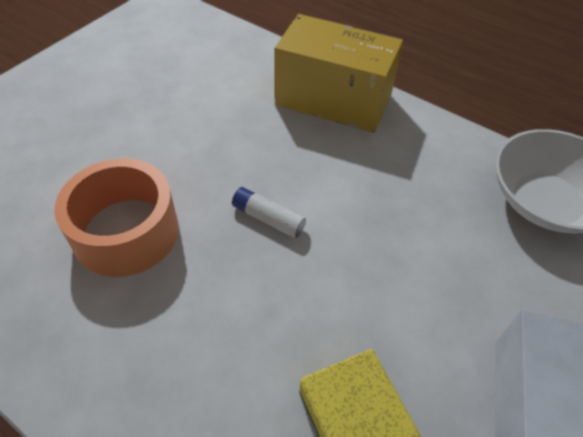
Input: So how far away from us is the point at 316,79 in this picture (metres)?
Output: Maybe 0.539m.
Input: Roughly how far is the bowl seen at 544,177 from the point at 189,219 in the actual scene (metres)?
Output: Best guess: 0.355m.
Input: Give me the depth of the box seen at 335,72. Use metres.
Output: Looks like 0.523m.
Input: I need the actual distance from the point at 380,423 to the point at 159,215, not the on-screen one. Use metres.
Output: Best guess: 0.235m.
Input: Depth to the point at 159,215, please. Use metres.
Output: Around 0.431m.
Input: How far into the scene is the point at 363,48, counting from the camera (metres)?
Output: I'd say 0.531m.
